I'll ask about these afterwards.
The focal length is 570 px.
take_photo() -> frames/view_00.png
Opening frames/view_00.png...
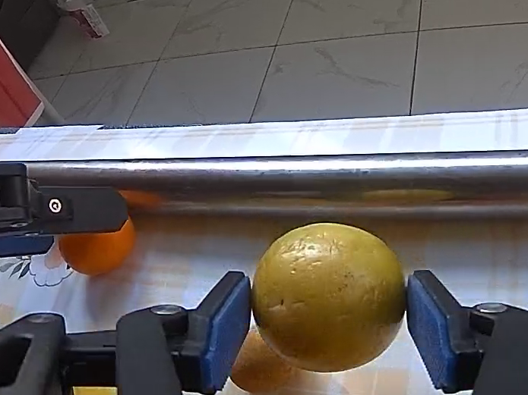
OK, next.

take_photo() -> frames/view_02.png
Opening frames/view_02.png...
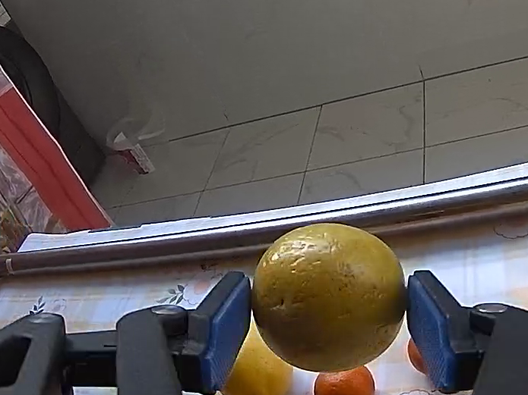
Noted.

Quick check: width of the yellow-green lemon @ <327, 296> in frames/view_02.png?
3.4 cm.
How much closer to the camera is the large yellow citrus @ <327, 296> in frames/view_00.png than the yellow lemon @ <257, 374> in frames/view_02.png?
21.7 cm.
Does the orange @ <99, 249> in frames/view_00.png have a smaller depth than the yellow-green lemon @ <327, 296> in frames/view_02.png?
No.
